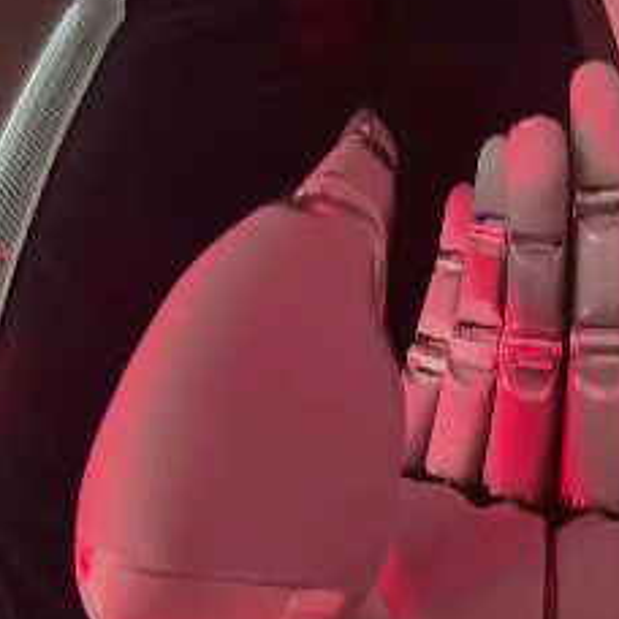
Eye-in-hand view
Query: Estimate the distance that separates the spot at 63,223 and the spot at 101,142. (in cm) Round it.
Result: 24
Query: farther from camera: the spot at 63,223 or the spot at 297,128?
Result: spot at 63,223
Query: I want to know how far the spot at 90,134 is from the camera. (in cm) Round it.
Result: 108
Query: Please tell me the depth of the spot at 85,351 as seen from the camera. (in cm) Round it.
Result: 91
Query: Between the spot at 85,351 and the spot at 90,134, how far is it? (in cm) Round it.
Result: 60
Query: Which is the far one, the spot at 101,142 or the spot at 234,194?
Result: spot at 101,142
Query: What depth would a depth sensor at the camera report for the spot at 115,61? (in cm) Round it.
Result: 114
